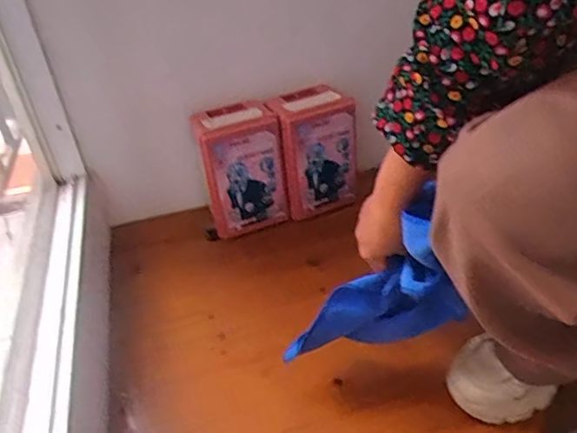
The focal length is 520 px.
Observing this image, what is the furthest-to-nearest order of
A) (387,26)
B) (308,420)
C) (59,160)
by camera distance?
1. (59,160)
2. (387,26)
3. (308,420)

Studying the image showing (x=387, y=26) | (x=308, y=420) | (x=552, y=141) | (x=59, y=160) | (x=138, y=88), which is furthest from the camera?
(x=59, y=160)

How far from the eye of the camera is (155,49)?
0.631 metres

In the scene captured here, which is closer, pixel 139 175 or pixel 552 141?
pixel 552 141

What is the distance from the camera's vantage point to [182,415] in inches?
26.36

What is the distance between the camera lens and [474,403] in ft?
2.005

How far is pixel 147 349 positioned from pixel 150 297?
12.1 centimetres

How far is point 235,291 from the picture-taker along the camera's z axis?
86.0 cm

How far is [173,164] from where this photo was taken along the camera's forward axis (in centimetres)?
97.9

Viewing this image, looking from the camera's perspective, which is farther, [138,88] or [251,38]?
[138,88]

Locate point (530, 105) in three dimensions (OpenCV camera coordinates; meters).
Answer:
(0.154, -0.071, 0.329)

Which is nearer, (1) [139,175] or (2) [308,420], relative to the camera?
(2) [308,420]

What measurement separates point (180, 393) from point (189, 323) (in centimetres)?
12.9

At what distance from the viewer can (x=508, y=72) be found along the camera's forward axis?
0.349m

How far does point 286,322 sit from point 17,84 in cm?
62.1

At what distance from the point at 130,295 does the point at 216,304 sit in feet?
0.490

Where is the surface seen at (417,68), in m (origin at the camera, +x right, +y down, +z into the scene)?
(0.100, -0.115, 0.400)

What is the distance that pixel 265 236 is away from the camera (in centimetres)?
95.6

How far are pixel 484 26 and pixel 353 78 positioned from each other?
64.9 centimetres

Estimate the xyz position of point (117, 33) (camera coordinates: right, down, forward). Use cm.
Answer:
(-20.3, -21.7, 61.3)

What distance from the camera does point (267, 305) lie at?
32.77 inches

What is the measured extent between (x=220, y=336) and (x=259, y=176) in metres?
0.289

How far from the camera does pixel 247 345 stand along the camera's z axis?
0.763 m
